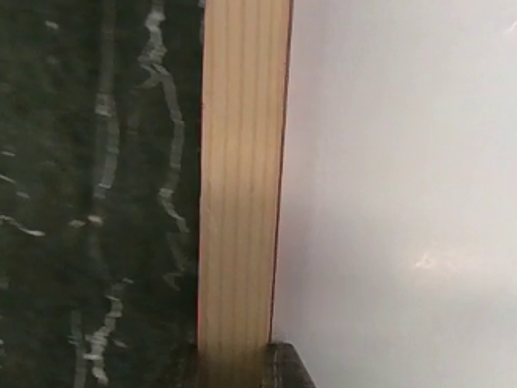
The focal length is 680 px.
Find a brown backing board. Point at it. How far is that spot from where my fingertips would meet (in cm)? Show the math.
Where the fingertips would meet: pixel (233, 359), depth: about 14.9 cm
Brown backing board: pixel (233, 40), depth: about 12.5 cm
Ahead = object depth - fingertip depth = 12.5 - 14.9 = -2.4 cm
Right of the fingertips: about 0.1 cm
Down from the fingertips: about -6.2 cm
Total distance = sqrt(ahead^2 + right^2 + down^2) = sqrt((-2.4)^2 + 0.1^2 + (-6.2)^2) = 6.6 cm
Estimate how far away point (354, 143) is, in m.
0.162
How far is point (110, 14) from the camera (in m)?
0.159
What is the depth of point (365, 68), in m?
0.155
